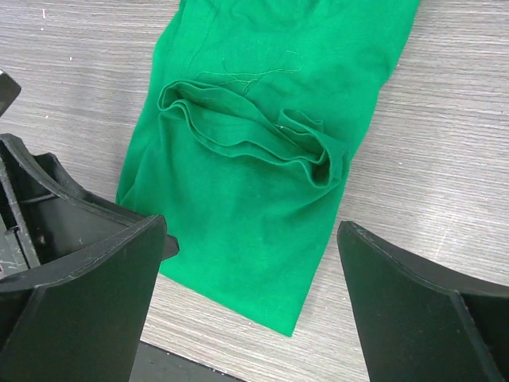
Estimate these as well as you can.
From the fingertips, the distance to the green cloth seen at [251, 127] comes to 0.118 metres.
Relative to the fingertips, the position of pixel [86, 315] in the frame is lower.
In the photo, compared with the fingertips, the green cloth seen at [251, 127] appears higher.
